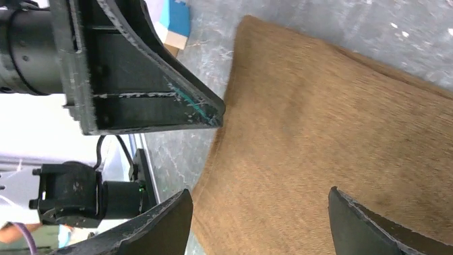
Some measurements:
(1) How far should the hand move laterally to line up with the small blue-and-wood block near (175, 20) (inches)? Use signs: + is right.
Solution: -4.9
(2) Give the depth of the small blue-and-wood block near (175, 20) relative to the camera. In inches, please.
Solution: 16.3
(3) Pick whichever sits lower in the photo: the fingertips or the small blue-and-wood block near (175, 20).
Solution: the fingertips
